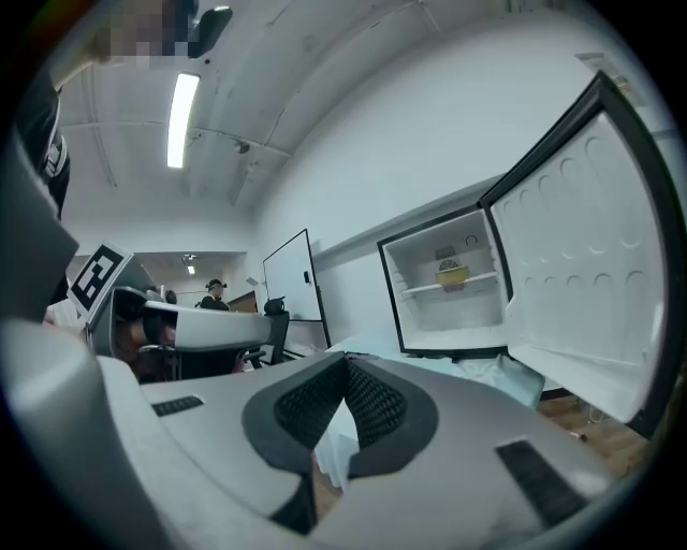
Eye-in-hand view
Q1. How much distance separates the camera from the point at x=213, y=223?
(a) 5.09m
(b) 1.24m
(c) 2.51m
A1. (c) 2.51m

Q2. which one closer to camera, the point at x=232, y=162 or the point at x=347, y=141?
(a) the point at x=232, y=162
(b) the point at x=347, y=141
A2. (b) the point at x=347, y=141

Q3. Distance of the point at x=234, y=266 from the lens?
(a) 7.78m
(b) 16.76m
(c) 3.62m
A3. (c) 3.62m

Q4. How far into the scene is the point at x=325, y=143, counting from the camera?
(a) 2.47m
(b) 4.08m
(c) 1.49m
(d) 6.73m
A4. (c) 1.49m

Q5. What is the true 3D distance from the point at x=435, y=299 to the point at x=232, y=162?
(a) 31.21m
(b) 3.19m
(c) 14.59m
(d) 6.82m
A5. (b) 3.19m

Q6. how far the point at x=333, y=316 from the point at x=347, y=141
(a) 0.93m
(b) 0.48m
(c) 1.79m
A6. (c) 1.79m

